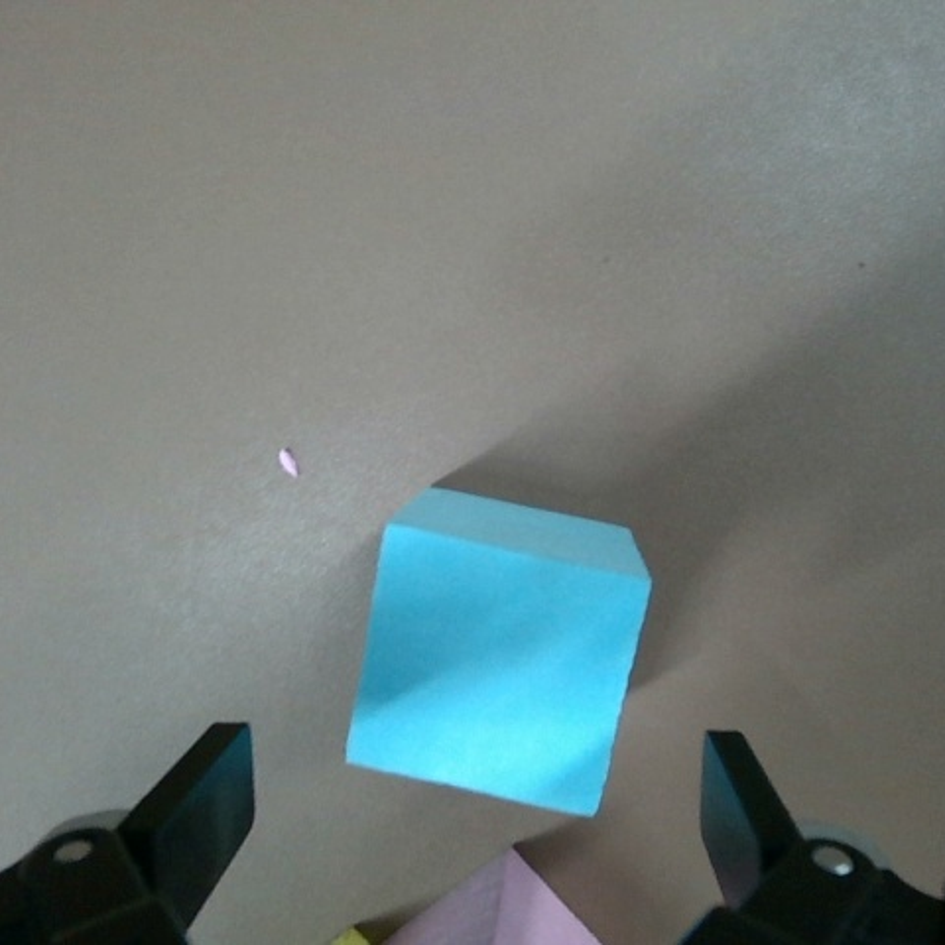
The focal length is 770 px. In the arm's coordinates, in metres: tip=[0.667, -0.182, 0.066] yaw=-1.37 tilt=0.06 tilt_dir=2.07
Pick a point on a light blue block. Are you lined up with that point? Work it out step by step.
Light blue block: at (499, 658)
Going straight down, the gripper lands at: (484, 744)
Offset right in the image ~ 0.004 m
Offset up in the image ~ 0.021 m
Image right, in the arm's axes = (cos(yaw), sin(yaw)) = (cos(-1.37), sin(-1.37)) = (0.199, -0.980)
Image up, in the arm's axes = (-sin(yaw), cos(yaw)) = (0.980, 0.199)
Move = offset right * image right + offset up * image up = 0.004 * (0.199, -0.980) + 0.021 * (0.980, 0.199) = (0.021, 0.000) m
New position = tip + move = (0.667, -0.182) + (0.021, 0.000) = (0.688, -0.182) m
Distance to move = sqrt(0.021**2 + 0.000**2) = 0.021 m
Lined up (within 0.02 m)? 0.021 >= 0.02, so no
